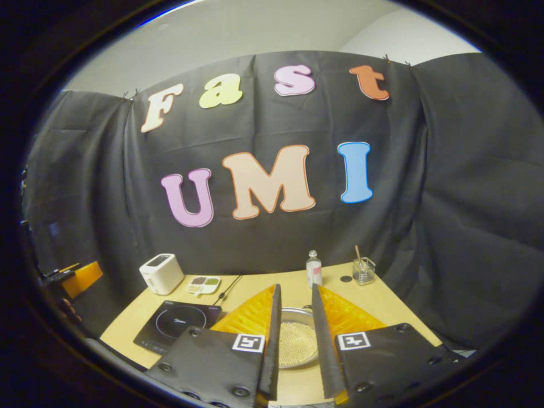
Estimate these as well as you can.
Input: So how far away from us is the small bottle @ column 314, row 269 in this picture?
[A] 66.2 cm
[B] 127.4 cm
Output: [A] 66.2 cm
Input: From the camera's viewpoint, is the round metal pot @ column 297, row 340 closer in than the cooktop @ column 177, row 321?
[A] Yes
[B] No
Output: [A] Yes
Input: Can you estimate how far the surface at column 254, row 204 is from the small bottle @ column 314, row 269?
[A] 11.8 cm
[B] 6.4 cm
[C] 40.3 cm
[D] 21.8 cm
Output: [C] 40.3 cm
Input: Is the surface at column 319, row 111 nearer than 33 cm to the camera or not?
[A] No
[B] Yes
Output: [A] No
